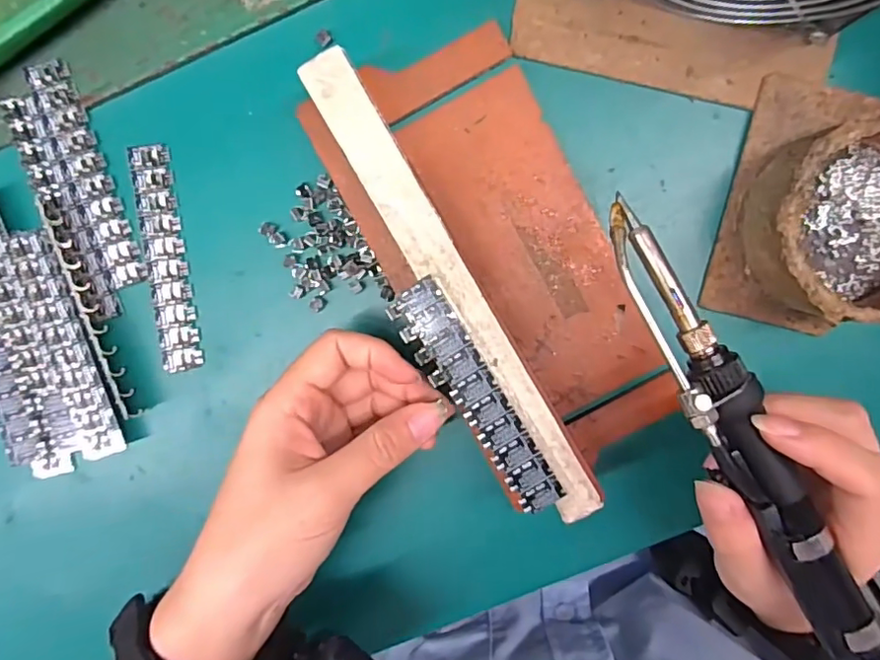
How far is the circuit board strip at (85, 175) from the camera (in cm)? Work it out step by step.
Endpoints: (39, 65), (127, 287)
Real size ≈ 11.4 cm
Apparent size = √((127 - 39)² + (287 - 65)²) = 239 px
Focal length ≈ 560 px
Depth = focal length × real size / apparent size = 560 × 11.4 / 239 = 26.7 cm
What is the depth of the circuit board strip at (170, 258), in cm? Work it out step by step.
Endpoints: (146, 145), (185, 372)
Real size ≈ 11.1 cm
Apparent size = √((185 - 146)² + (372 - 145)²) = 230 px
Depth = focal length × real size / apparent size = 560 × 11.1 / 230 = 27.0 cm
